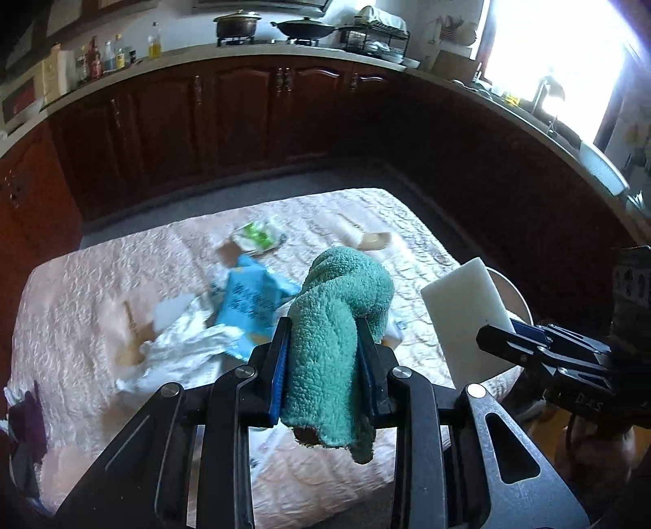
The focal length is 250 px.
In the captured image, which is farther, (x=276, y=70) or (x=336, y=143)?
(x=336, y=143)

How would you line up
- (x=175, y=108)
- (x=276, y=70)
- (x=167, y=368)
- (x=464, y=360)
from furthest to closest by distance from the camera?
(x=276, y=70), (x=175, y=108), (x=167, y=368), (x=464, y=360)

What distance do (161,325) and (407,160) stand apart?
1700 millimetres

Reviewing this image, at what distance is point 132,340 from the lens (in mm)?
245

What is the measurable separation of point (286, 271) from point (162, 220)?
108.7cm

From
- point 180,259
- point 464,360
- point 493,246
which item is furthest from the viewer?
point 493,246

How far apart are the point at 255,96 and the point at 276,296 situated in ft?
3.83

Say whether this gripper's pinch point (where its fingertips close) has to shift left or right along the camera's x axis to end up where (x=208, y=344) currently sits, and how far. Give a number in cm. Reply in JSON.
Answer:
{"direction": "left", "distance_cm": 10.6}

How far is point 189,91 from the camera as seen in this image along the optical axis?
0.81 meters

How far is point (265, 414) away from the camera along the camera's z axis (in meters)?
0.07

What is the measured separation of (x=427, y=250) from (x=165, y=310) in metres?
0.41

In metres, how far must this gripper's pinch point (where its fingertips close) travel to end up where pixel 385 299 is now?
0.04

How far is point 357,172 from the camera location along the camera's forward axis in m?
1.64

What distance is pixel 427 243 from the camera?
1.396ft

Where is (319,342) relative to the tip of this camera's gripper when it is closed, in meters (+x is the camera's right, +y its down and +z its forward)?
(-0.001, -0.005, -0.034)

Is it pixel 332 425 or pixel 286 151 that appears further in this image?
pixel 286 151

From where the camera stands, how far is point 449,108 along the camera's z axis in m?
1.09

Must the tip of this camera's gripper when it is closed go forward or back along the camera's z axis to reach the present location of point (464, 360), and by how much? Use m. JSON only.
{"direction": "forward", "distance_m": 0.021}

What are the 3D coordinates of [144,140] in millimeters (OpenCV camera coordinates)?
(-832, -596, 851)

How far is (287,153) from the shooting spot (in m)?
1.36

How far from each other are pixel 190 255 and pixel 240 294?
0.14 meters

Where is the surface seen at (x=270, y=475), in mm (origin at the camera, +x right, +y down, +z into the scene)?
(-46, 187, 165)

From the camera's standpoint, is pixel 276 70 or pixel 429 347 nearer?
pixel 429 347

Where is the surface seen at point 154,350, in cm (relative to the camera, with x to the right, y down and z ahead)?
(-16.2, 8.0, 19.4)

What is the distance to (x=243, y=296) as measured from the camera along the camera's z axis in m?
0.27

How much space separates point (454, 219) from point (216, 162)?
1414mm

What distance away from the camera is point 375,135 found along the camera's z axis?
1.55 metres
